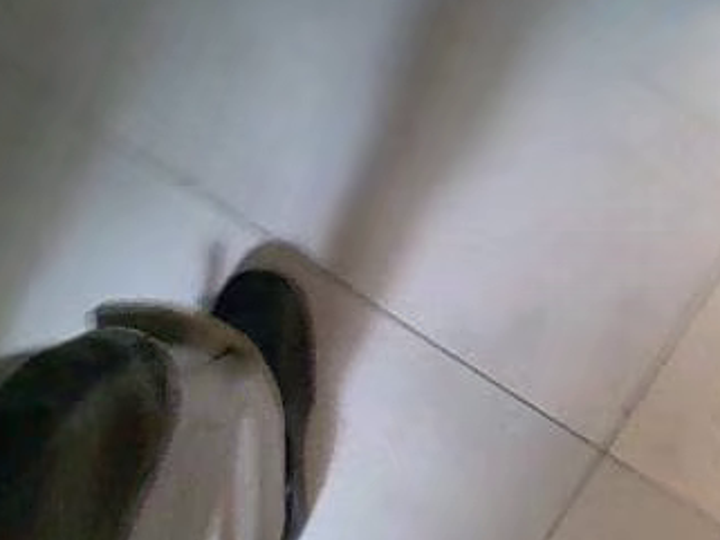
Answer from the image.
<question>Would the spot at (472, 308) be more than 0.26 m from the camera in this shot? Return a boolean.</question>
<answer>True</answer>
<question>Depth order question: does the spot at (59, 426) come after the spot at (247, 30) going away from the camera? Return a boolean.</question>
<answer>False</answer>
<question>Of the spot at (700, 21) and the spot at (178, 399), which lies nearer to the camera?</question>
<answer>The spot at (178, 399)</answer>
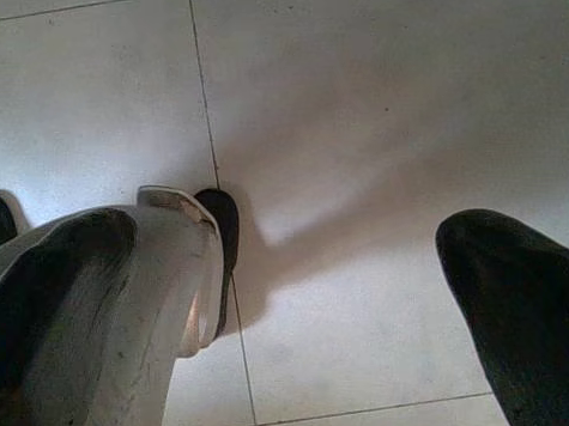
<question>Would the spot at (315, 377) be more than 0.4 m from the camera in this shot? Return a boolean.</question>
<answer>True</answer>
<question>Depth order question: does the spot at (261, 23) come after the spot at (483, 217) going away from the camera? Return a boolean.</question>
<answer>True</answer>
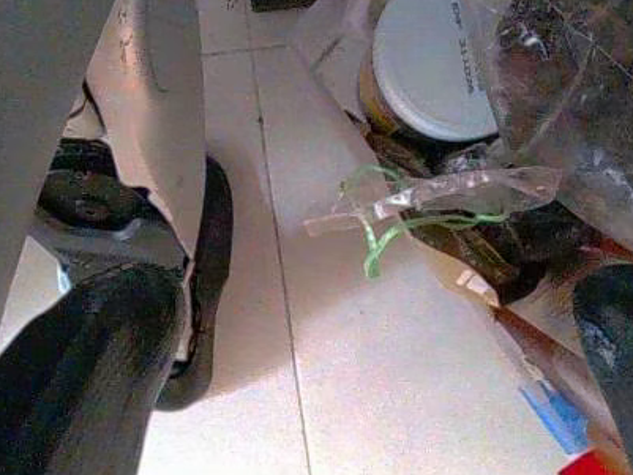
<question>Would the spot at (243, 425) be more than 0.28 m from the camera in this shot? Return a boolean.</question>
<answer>True</answer>
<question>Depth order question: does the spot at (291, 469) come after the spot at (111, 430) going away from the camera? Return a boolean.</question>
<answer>True</answer>
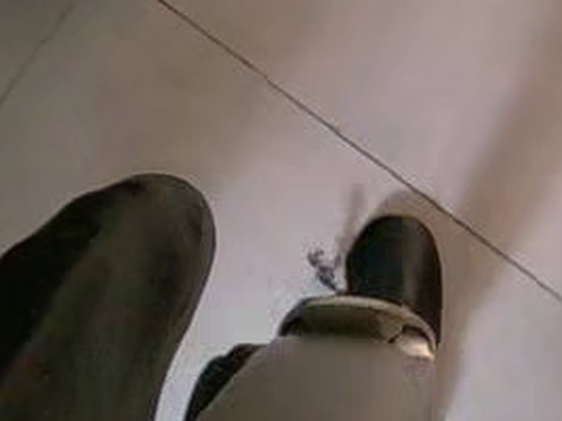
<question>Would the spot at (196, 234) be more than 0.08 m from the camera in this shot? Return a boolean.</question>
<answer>True</answer>
